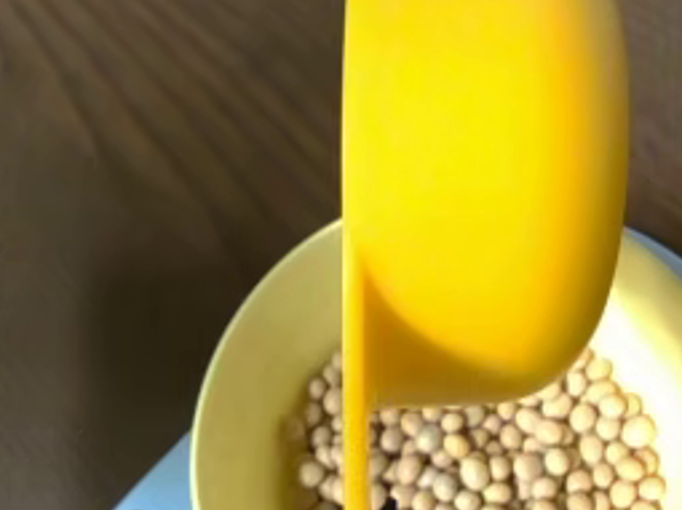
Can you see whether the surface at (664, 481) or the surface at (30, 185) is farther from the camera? The surface at (30, 185).
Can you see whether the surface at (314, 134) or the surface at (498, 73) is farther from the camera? The surface at (314, 134).
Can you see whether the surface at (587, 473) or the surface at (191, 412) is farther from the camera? The surface at (191, 412).
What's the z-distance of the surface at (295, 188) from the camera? About 31.6 cm.
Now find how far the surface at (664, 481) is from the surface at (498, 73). About 14.5 cm.
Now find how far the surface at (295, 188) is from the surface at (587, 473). About 15.2 cm.
